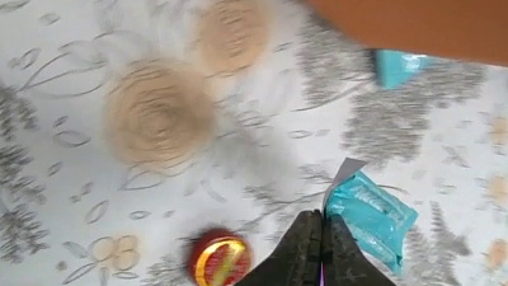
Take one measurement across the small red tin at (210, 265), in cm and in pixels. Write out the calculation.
Actual size: about 2.4 cm
Opposite edges: (194, 280), (241, 239)
Size in pixels = sqrt((241 - 194)^2 + (280 - 239)^2) = 62 px
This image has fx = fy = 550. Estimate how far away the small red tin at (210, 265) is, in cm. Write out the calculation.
Distance from the camera = focal length * actual size / size in pixels = 550 * 2.4 / 62 = 21.3 cm
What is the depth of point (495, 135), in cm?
30.4
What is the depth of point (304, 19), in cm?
22.1
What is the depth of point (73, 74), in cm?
17.8
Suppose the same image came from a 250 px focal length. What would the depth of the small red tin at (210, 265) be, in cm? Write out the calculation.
Distance from the camera = focal length * actual size / size in pixels = 250 * 2.4 / 62 = 9.7 cm
